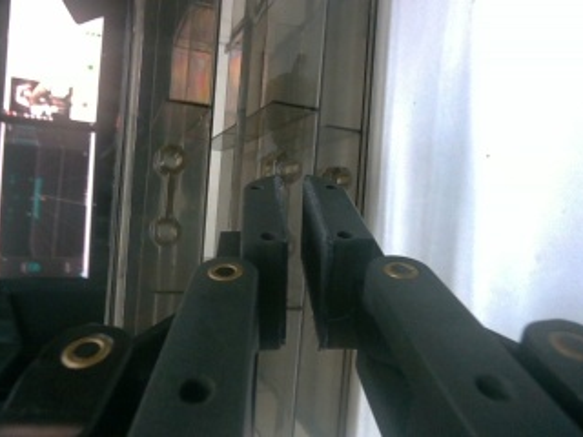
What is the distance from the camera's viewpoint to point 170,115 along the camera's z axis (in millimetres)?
143

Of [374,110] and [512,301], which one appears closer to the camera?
[512,301]

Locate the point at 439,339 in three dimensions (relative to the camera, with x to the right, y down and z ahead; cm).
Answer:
(2.2, 1.8, 6.0)

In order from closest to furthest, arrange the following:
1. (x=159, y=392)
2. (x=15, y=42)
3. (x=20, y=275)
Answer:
(x=159, y=392), (x=15, y=42), (x=20, y=275)

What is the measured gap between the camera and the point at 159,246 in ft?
0.464

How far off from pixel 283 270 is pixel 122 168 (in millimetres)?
83

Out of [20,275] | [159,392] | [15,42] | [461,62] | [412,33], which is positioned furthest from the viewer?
[20,275]

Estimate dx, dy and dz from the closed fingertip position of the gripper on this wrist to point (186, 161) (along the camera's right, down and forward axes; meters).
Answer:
(-0.041, -0.023, 0.033)

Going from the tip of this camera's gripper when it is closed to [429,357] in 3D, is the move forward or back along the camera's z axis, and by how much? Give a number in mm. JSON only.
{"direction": "back", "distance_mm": 55}

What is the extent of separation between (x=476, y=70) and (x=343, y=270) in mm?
88

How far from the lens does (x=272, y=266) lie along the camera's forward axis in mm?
83

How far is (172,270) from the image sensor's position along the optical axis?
141 mm

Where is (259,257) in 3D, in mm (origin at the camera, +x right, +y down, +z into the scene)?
(-7, 8, 82)

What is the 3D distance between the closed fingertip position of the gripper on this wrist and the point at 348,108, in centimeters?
8.1

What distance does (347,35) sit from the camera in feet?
0.559

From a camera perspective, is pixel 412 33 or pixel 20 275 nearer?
pixel 412 33

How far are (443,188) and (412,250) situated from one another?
2.6 centimetres

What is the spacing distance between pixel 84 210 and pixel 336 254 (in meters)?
1.683

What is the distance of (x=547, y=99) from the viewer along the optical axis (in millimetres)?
109

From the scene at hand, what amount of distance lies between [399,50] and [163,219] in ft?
0.382

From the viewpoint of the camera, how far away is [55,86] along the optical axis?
1359 mm

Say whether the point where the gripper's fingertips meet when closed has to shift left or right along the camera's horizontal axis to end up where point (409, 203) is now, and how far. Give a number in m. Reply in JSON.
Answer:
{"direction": "right", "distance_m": 0.043}

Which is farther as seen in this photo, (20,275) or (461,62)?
(20,275)

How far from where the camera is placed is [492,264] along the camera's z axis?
0.121 metres

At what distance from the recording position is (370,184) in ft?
0.583

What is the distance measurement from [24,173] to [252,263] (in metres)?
1.710

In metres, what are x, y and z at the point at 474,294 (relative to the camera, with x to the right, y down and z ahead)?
(0.056, 0.023, 0.126)
